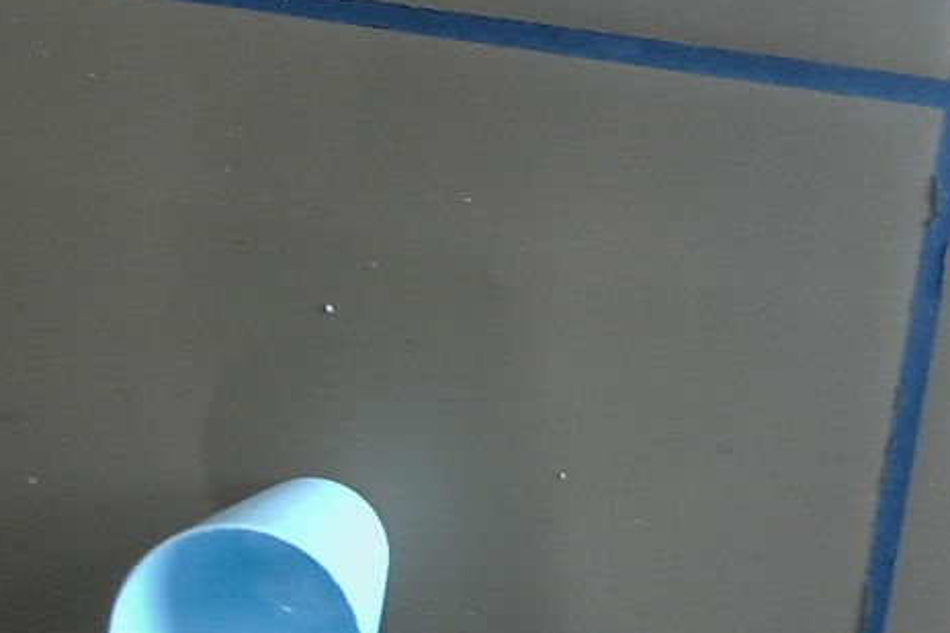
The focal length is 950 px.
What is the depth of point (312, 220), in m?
0.353
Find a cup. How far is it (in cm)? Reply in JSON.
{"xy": [244, 621], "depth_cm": 33.9}
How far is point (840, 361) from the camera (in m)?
0.343
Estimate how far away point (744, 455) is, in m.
0.347
